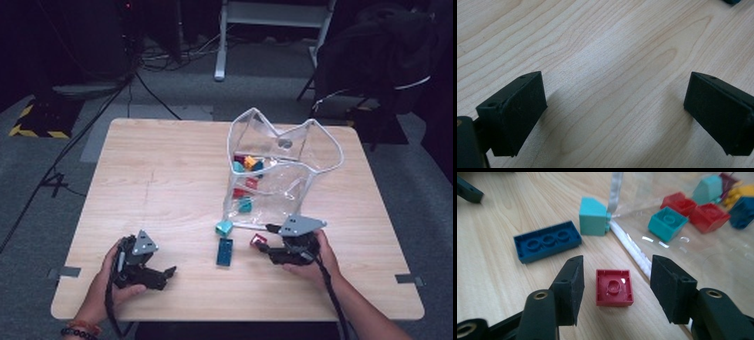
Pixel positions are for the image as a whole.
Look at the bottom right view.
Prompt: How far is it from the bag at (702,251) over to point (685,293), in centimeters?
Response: Around 14.0 centimeters, point to point.

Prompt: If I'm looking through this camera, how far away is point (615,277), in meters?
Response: About 0.147 meters.

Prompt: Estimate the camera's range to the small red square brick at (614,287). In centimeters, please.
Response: The small red square brick at (614,287) sits about 14.1 centimeters away.

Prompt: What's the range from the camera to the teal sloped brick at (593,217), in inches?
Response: Approximately 6.4 inches.

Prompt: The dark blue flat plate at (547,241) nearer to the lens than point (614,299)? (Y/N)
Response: N

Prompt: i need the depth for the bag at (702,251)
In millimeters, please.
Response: Roughly 182 millimeters from the viewpoint.

